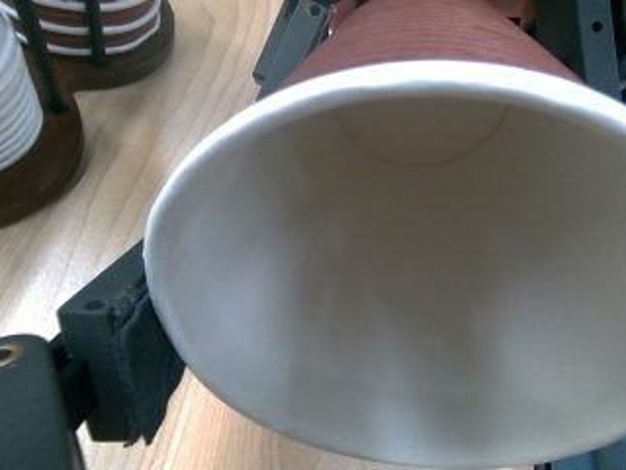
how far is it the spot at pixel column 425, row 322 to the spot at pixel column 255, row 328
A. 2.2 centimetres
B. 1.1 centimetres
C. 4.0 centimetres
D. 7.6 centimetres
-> C. 4.0 centimetres
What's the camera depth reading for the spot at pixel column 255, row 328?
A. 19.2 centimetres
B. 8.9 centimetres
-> B. 8.9 centimetres
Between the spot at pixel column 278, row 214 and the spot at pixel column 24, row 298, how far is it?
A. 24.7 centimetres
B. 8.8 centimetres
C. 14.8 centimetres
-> C. 14.8 centimetres
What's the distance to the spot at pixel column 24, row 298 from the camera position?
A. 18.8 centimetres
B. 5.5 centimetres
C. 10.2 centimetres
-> A. 18.8 centimetres
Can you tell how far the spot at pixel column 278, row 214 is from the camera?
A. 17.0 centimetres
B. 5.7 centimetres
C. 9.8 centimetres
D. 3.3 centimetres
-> C. 9.8 centimetres
